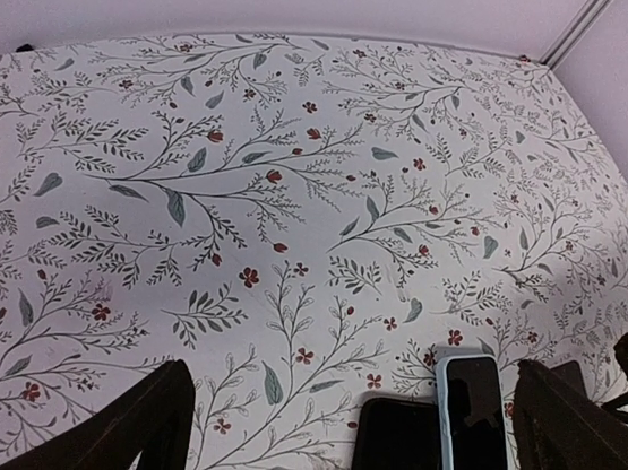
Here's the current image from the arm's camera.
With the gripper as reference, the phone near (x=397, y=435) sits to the right.
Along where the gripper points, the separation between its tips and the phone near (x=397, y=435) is 9.3 centimetres.
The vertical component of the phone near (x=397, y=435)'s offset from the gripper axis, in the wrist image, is 20.0 centimetres down.
